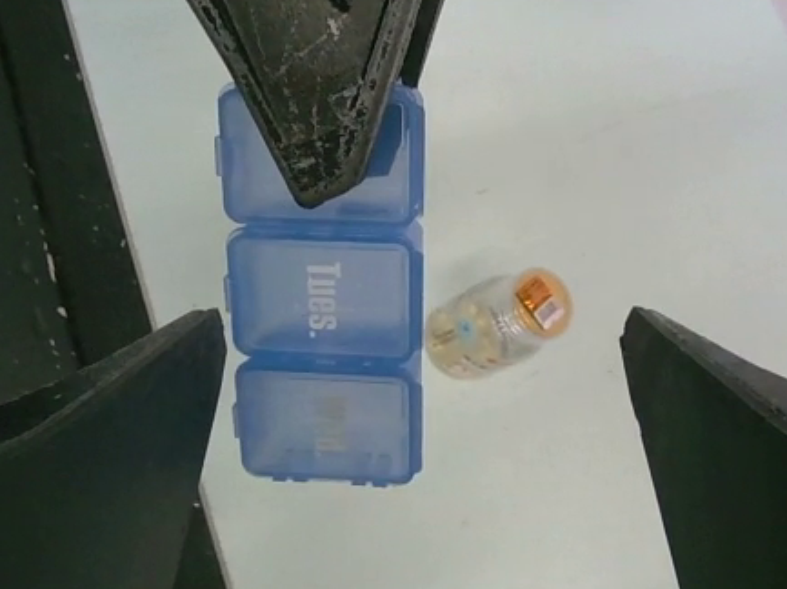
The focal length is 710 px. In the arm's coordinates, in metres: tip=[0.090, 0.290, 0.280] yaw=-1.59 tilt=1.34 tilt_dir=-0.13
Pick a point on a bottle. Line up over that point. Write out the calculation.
Bottle: at (504, 317)
Spot straight below the gripper: (420, 319)
Error right in the picture ≈ 0.128 m
Error up in the picture ≈ 0.071 m
Picture right, in the arm's axes = (cos(yaw), sin(yaw)) = (cos(-1.59), sin(-1.59)) = (-0.019, -1.000)
Picture up, in the arm's axes = (-sin(yaw), cos(yaw)) = (1.000, -0.019)
Move = error right × picture right + error up × picture up = 0.128 × (-0.019, -1.000) + 0.071 × (1.000, -0.019) = (0.069, -0.129) m
Target = tip + move = (0.090, 0.290) + (0.069, -0.129) = (0.159, 0.161) m
Length of the move = √(0.069² + (-0.129)²) = 0.146 m
Lined up before the move (within 0.02 m)? 0.146 ≥ 0.02, so no
